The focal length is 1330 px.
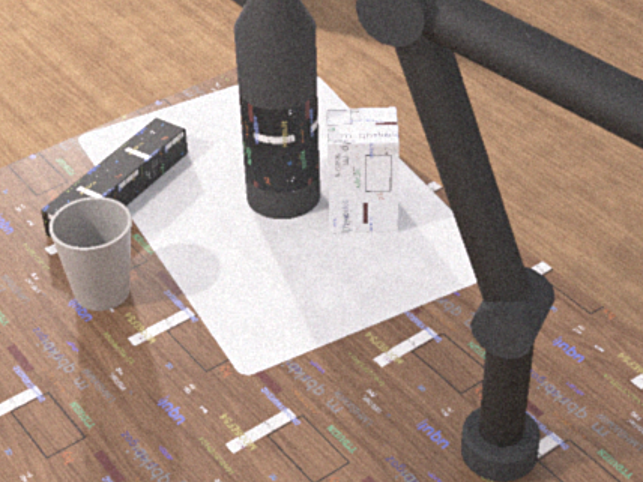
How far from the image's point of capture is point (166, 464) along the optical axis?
4.153ft

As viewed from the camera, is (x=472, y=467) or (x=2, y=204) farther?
(x=2, y=204)

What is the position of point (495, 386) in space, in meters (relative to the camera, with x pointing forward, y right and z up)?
(1.181, 0.154, -0.129)

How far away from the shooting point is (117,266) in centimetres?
139.1

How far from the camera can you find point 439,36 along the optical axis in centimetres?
97.1

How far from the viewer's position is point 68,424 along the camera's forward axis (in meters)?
1.307

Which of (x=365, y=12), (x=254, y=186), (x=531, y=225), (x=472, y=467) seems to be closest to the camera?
(x=365, y=12)

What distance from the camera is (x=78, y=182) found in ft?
5.030

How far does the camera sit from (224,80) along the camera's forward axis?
1.755 metres

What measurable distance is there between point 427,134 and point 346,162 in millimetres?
409

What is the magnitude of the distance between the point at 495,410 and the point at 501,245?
0.188 metres

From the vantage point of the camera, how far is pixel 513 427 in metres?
1.212

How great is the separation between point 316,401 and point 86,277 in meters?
0.277

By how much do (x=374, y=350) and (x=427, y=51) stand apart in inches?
18.01

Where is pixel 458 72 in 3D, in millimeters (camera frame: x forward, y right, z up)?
(1019, 105, 129)

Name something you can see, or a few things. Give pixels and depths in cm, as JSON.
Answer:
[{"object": "box", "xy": [126, 168], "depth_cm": 155.0}, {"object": "bottle", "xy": [278, 96], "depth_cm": 142.3}, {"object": "cup", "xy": [98, 266], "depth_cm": 137.5}]

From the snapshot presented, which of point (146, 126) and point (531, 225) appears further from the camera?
point (531, 225)

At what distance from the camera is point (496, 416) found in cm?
120.4
